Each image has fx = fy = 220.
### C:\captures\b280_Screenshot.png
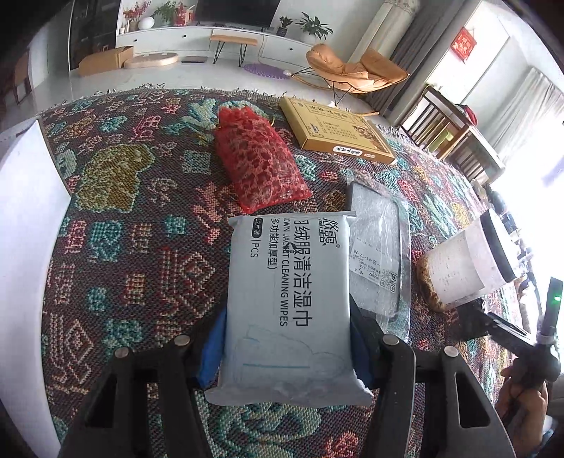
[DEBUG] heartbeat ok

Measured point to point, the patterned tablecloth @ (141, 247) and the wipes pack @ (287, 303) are 0.13 m apart.
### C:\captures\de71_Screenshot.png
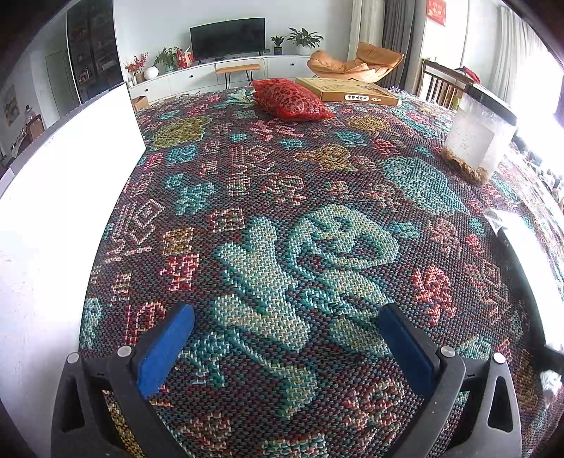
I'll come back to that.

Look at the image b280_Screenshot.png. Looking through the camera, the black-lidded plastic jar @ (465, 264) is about 0.17 m away.
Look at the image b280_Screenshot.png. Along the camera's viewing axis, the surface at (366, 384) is 0.06 m out.
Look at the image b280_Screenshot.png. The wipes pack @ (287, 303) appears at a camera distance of 0.09 m.
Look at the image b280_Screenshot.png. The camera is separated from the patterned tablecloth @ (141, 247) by 0.15 m.
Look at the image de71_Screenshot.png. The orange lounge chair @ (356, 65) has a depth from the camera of 1.29 m.
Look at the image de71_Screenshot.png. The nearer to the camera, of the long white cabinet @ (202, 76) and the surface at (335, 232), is the surface at (335, 232).
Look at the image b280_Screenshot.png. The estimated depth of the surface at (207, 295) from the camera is 0.15 m.
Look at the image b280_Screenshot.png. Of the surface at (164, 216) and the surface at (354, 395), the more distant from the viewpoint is the surface at (164, 216).
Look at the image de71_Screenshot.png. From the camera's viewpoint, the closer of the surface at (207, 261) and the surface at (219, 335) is the surface at (219, 335).
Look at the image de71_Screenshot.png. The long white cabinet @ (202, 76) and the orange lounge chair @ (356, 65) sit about 1.74 m from each other.
